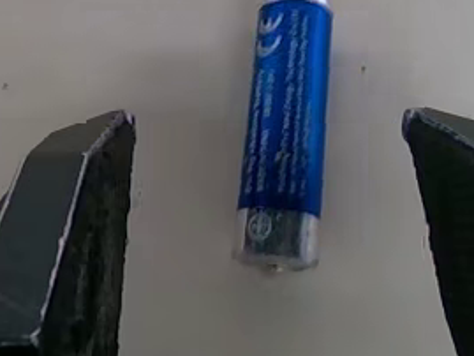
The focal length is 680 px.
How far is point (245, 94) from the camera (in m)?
0.13
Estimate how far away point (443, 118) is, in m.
0.09
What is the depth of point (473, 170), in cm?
7.6
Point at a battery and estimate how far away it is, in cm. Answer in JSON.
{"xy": [284, 126], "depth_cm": 11.7}
